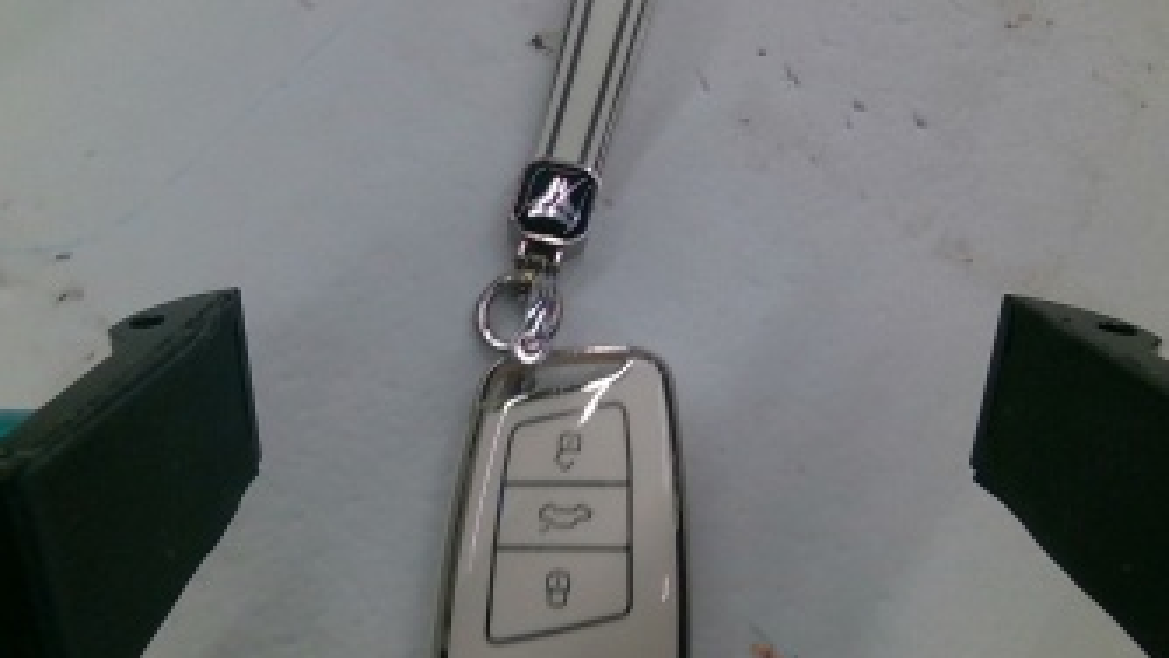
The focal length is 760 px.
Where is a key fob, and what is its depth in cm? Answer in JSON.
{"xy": [561, 593], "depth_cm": 12.0}
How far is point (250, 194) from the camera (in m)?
0.162
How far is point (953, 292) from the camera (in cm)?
15.6
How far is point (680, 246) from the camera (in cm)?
15.9
